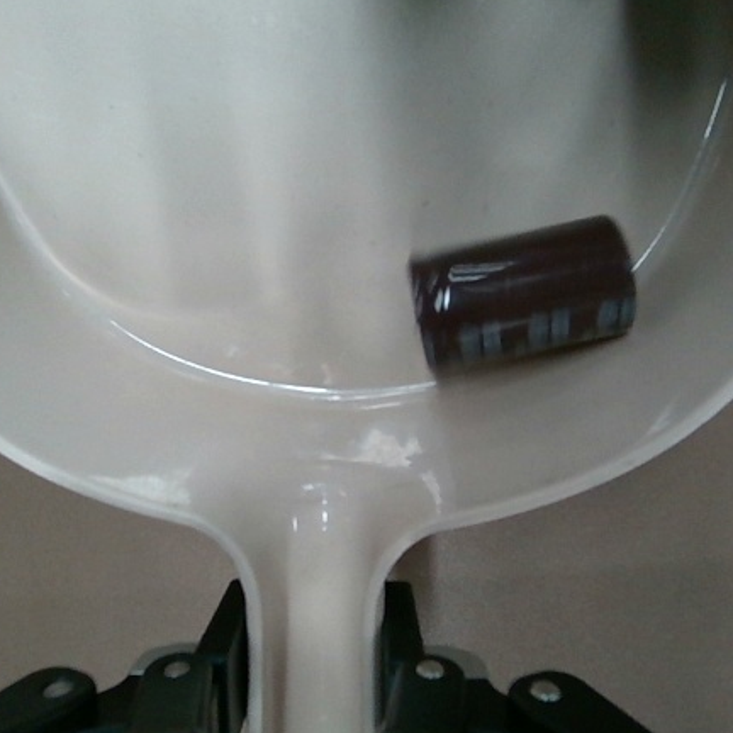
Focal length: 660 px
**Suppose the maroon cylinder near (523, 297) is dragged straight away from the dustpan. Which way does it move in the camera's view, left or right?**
right

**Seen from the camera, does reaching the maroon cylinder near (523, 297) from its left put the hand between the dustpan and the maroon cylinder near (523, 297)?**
yes

